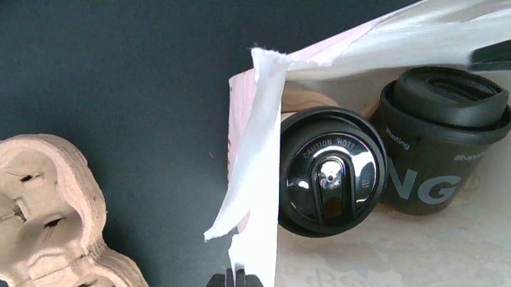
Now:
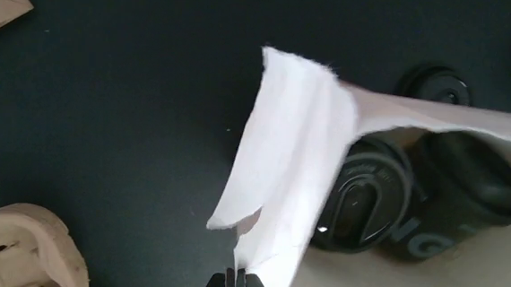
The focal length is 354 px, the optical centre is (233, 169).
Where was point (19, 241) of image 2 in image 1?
[43, 172]
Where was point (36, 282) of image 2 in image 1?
[59, 212]
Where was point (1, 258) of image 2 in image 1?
[27, 188]
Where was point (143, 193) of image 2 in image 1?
[163, 133]
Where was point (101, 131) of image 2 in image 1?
[122, 69]
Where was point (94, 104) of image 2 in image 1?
[115, 42]
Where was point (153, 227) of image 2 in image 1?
[172, 168]
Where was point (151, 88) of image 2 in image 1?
[172, 25]
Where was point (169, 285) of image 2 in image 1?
[188, 227]
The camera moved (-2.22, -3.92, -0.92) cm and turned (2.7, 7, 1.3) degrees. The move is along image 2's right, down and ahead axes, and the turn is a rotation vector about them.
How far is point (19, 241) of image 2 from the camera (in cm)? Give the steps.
Same point in image 1: (43, 172)
Lens distortion: small
Corrected for the turn = (43, 172) rotated by (-2.7, -7, -1.3) degrees = (-17, 195)
Parallax in y = 195 - 241 = -46 px
Pixels from centre = 195 - 169 = 26 px
Depth = (focal length * move down - pixels from centre * move ahead) / parallax = (354 * (-3.92) - 26 * (-0.92)) / (-46) = (-1387.68 - (-23.92)) / (-46) = -1363.76 / (-46) = 29.6 cm
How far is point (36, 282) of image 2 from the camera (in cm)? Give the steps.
Same point in image 1: (59, 212)
Lens distortion: small
Corrected for the turn = (59, 212) rotated by (-2.7, -7, -1.3) degrees = (1, 238)
Parallax in y = 238 - 282 = -44 px
Pixels from centre = 238 - 169 = 69 px
Depth = (focal length * move down - pixels from centre * move ahead) / parallax = (354 * (-3.92) - 69 * (-0.92)) / (-44) = (-1387.68 - (-63.48)) / (-44) = -1324.2 / (-44) = 30.1 cm
